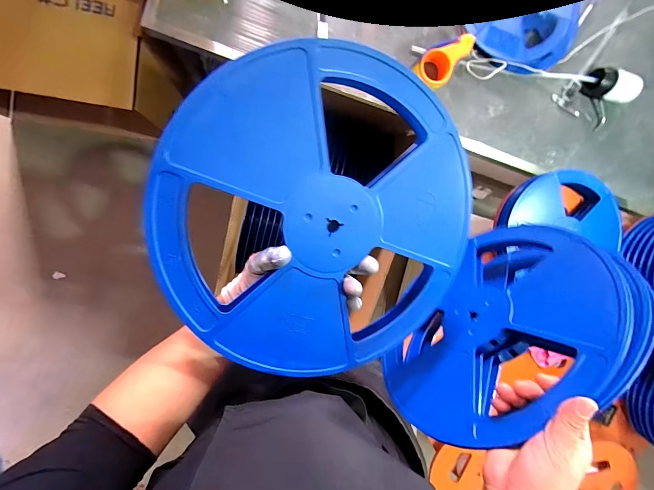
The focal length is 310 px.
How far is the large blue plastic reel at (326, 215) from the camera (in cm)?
31.2
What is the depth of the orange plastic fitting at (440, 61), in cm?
80.2
